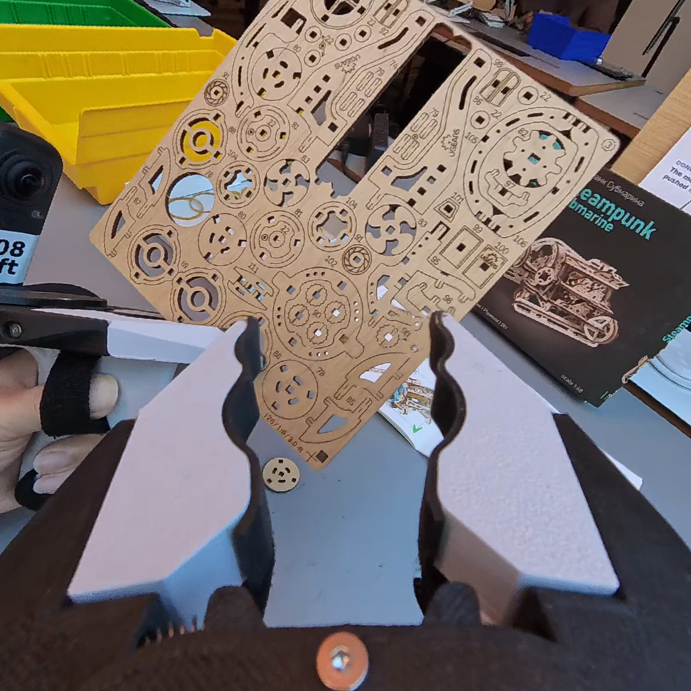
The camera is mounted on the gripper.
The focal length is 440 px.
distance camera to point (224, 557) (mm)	68
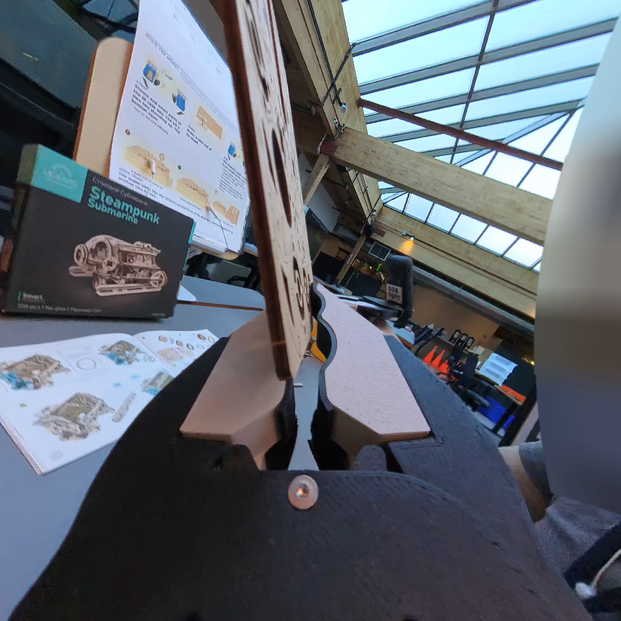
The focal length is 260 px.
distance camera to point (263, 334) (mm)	97
